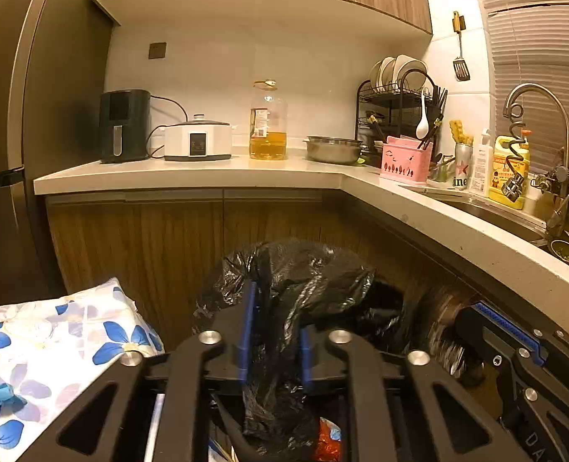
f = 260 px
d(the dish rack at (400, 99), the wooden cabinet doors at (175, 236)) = 98.1 centimetres
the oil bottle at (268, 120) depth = 95.5 centimetres
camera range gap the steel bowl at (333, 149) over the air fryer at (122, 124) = 25.6 centimetres
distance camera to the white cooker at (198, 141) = 82.9 centimetres
